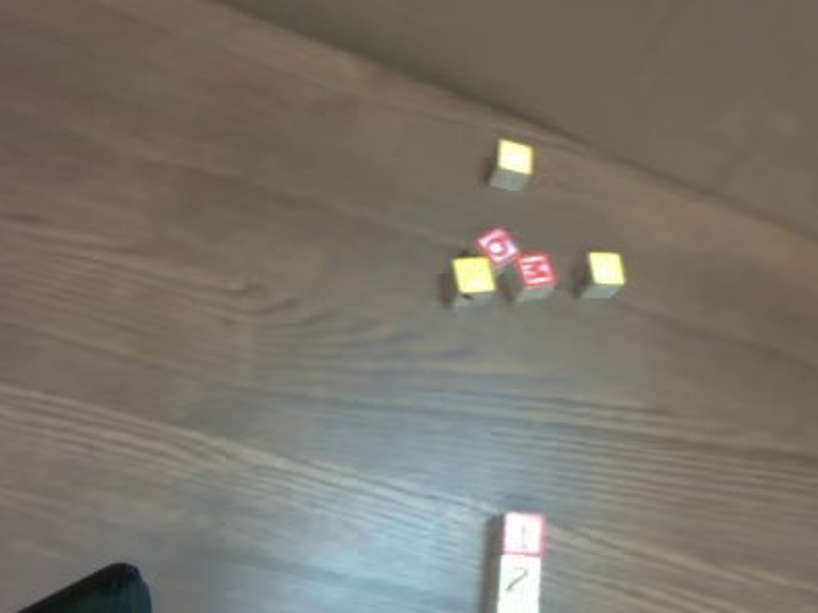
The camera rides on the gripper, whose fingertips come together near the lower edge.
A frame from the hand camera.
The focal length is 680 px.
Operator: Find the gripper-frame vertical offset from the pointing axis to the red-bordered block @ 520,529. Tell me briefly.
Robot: Shift 24.7 centimetres down.
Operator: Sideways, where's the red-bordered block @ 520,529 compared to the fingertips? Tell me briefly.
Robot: Probably 1.9 centimetres right.
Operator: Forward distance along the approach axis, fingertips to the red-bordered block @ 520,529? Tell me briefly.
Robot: 31.4 centimetres.
